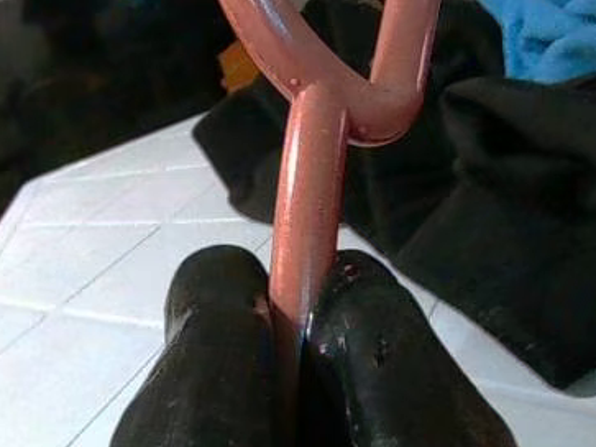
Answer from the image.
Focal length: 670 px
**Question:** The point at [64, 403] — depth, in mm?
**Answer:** The depth is 287 mm.

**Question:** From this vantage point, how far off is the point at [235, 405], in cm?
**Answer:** Estimated at 6.0 cm.

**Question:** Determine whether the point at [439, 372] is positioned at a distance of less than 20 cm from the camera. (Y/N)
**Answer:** Y

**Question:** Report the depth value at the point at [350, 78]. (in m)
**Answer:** Its depth is about 0.100 m.

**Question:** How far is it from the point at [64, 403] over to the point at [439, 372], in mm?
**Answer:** approx 257 mm

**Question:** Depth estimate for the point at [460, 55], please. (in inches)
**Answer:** I'd estimate 13.9 in.

